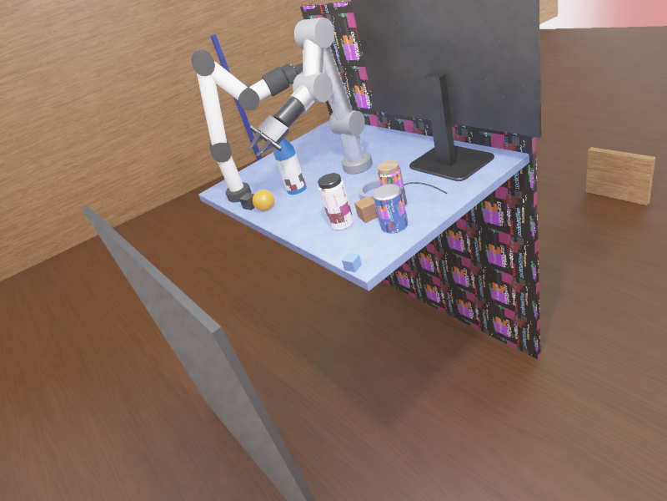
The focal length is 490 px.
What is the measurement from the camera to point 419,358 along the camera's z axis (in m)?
2.076

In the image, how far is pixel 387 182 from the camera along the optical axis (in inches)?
51.36

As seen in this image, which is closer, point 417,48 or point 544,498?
point 417,48

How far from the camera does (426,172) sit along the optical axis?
148.3cm

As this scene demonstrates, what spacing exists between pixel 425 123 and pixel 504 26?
57.0 centimetres

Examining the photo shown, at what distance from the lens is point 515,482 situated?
157.0 cm

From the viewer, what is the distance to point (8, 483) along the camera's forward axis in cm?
210.4

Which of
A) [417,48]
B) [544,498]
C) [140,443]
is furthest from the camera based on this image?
[140,443]

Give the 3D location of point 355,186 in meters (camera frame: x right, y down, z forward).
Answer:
(0.070, -0.202, 1.538)

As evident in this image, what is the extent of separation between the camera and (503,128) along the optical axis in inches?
50.24

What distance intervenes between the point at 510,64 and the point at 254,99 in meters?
0.755

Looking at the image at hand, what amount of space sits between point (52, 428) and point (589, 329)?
96.59 inches

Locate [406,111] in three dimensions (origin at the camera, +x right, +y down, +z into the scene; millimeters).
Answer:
(229, -436, 1527)

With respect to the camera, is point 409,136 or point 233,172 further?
point 409,136

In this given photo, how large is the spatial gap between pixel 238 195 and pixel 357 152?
0.426 metres

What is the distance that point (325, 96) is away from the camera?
1.369m

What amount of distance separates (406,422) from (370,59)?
4.268ft

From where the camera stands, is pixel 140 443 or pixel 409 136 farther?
pixel 140 443

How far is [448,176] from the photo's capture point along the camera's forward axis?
4.660 feet

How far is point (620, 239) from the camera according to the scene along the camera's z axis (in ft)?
7.695

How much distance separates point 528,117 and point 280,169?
0.747 meters

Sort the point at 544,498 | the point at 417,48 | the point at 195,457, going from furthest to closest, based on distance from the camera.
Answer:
the point at 195,457 → the point at 544,498 → the point at 417,48

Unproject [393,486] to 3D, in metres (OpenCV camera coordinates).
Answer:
(0.207, 0.806, 1.661)
